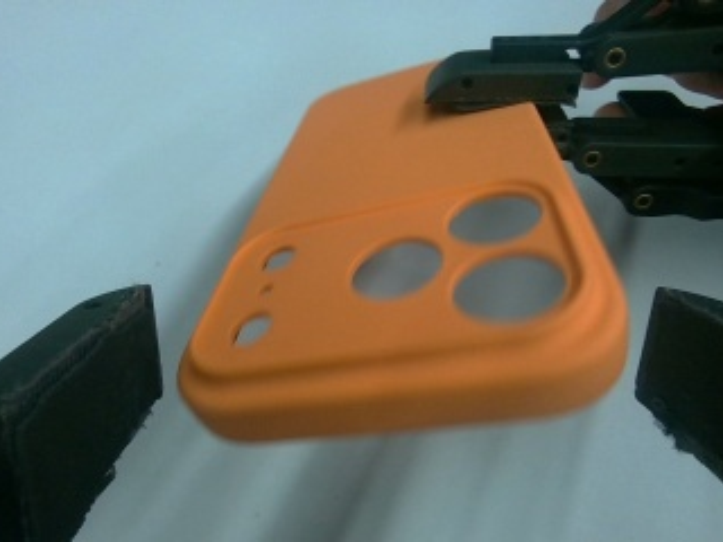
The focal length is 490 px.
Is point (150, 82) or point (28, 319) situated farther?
point (150, 82)

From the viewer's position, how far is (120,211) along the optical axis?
212 mm

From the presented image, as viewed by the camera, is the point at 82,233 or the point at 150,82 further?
the point at 150,82

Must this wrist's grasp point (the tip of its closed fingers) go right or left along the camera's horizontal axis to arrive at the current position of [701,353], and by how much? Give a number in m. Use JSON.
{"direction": "right", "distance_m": 0.045}

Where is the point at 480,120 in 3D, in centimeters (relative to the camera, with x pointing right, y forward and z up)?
(3.7, 15.4, 4.7)

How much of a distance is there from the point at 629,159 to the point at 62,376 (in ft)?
0.526

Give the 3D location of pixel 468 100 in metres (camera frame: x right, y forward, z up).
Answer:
(0.034, 0.155, 0.054)

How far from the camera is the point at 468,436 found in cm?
18.6

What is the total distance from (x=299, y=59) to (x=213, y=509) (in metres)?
0.238

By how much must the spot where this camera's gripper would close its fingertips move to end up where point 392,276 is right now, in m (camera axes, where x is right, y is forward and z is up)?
(0.005, 0.103, 0.005)

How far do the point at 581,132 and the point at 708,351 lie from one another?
0.324ft

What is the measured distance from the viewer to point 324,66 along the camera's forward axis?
285 mm

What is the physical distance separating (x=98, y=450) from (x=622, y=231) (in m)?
0.258

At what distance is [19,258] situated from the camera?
0.631 ft

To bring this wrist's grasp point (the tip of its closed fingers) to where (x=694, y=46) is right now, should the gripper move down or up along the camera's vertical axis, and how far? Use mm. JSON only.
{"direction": "up", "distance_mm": 69}

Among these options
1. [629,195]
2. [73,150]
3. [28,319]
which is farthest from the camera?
[73,150]

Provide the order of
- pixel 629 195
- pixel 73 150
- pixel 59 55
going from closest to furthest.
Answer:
pixel 629 195
pixel 73 150
pixel 59 55

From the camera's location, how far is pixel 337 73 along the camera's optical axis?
0.932 feet

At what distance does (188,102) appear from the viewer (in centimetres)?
25.2

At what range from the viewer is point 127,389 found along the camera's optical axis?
3.09 inches

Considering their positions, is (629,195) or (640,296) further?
(640,296)

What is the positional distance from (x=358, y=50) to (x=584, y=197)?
15.8cm

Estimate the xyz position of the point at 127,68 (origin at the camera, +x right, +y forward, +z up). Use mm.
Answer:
(-125, 258, 108)

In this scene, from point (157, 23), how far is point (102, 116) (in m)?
0.081

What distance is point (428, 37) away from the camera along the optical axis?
0.317 m

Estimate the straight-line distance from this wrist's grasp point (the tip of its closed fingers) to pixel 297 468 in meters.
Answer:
0.088

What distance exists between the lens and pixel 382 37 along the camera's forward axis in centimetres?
30.9
